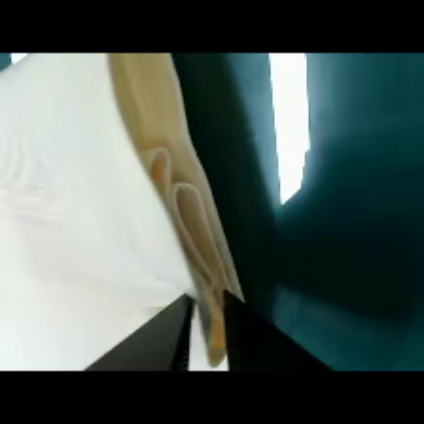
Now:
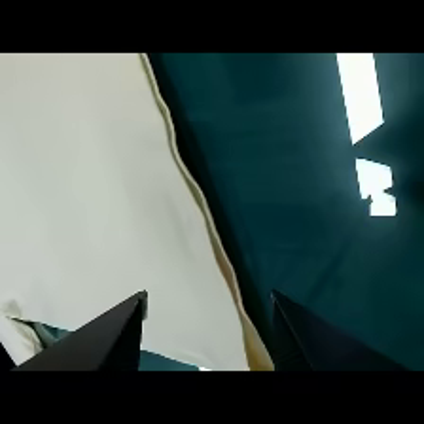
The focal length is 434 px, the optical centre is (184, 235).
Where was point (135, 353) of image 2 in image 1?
on the gripper
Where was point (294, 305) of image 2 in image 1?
on the gripper
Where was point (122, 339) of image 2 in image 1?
on the gripper
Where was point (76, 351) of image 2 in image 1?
on the gripper
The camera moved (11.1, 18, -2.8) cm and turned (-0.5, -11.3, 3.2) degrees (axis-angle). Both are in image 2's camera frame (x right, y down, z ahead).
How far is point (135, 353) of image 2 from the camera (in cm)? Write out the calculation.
Same point in image 1: it moves with the camera, so can't triangulate
Depth by eye ≈ 15.0 cm
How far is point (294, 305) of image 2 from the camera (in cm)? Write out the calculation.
Same point in image 1: it moves with the camera, so can't triangulate
Depth by eye ≈ 15.1 cm
